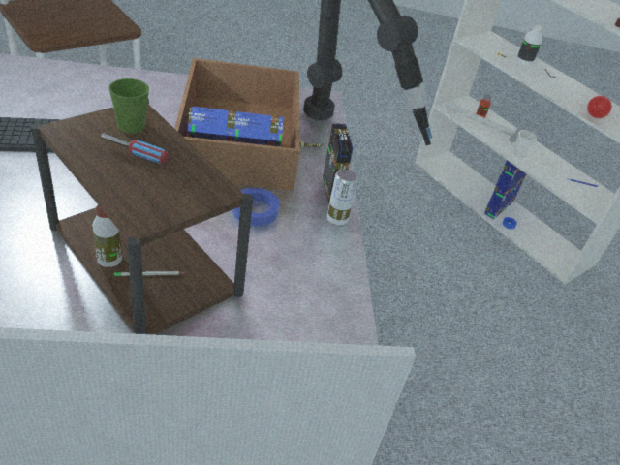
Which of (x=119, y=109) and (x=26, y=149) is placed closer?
(x=119, y=109)

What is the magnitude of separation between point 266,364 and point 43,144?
61.4 centimetres

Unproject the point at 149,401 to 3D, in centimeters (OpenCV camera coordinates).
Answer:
(-27.6, 29.1, 108.6)

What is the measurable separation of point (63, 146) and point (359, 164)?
1860mm

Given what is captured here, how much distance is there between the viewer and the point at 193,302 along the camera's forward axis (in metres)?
1.243

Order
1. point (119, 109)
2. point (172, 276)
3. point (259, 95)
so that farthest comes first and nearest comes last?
point (259, 95), point (172, 276), point (119, 109)

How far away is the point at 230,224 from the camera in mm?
1453

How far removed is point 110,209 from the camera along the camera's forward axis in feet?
3.457

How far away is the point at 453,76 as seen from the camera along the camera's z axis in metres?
2.681

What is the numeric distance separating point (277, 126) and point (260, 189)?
159mm

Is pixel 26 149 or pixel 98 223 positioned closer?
pixel 98 223

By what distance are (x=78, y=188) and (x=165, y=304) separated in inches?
16.84

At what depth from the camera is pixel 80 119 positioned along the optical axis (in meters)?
1.231

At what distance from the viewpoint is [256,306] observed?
1.280m

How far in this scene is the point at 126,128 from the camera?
121.1cm

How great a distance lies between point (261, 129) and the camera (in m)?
1.521

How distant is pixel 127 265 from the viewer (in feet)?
4.238

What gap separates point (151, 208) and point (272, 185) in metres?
0.533

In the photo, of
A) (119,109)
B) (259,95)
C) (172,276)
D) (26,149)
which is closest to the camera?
(119,109)

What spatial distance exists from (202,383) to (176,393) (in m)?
0.055

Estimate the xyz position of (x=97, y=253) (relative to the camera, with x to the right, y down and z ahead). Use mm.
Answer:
(-425, 42, 1266)

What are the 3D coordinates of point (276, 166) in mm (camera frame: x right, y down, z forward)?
(-81, -162, 1527)
